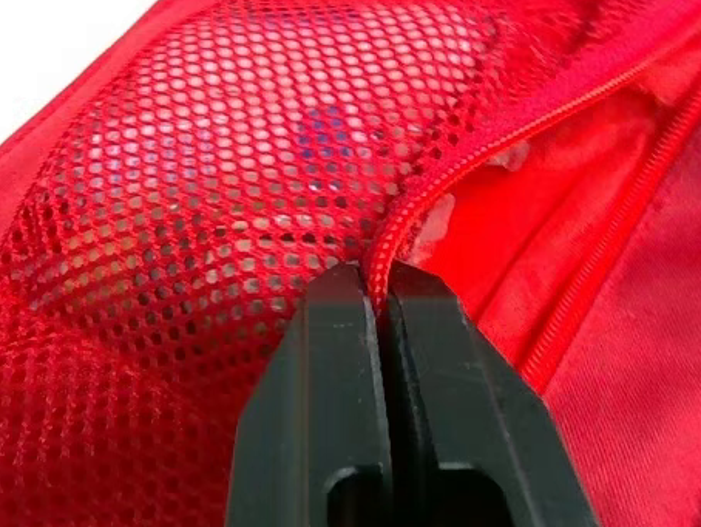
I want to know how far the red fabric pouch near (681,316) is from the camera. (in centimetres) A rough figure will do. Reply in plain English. Somewhere near 12 centimetres.
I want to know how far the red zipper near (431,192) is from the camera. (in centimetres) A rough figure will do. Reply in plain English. Somewhere near 10 centimetres.
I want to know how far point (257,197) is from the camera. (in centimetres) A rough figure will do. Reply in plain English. Somewhere near 11 centimetres.
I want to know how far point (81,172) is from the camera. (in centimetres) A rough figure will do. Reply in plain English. Somewhere near 11 centimetres.
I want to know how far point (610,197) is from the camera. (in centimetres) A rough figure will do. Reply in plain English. Somewhere near 13 centimetres.
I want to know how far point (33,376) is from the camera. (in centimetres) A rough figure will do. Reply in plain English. Somewhere near 10 centimetres.
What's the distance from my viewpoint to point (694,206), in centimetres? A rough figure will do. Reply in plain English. Estimated at 13 centimetres.
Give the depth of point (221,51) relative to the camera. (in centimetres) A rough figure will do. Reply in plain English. It's 12 centimetres away.
